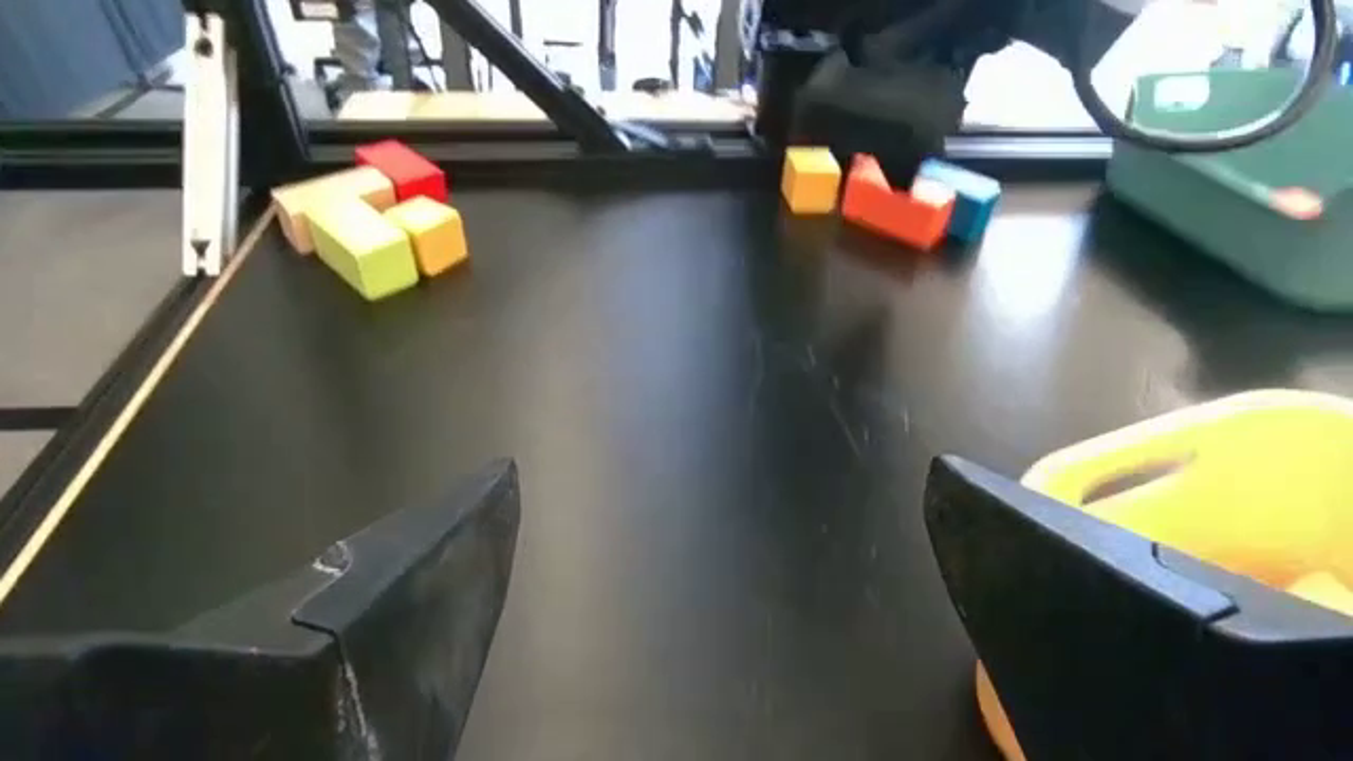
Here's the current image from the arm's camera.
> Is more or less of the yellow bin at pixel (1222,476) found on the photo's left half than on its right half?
Less
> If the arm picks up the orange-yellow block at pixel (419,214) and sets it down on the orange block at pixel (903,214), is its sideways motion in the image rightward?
Yes
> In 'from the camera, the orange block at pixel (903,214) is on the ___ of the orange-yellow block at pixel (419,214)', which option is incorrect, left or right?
Left
